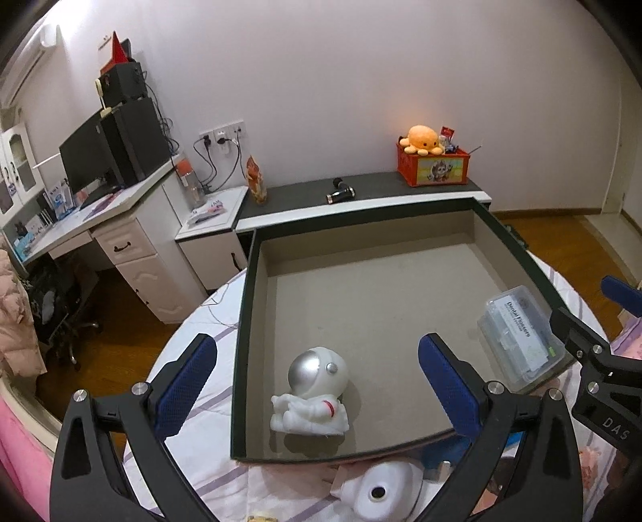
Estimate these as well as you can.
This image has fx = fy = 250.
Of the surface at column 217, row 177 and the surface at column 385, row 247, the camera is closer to the surface at column 385, row 247.
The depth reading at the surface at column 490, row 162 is 114 centimetres.
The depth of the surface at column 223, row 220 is 100 centimetres.
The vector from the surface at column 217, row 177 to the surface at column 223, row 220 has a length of 35 centimetres.
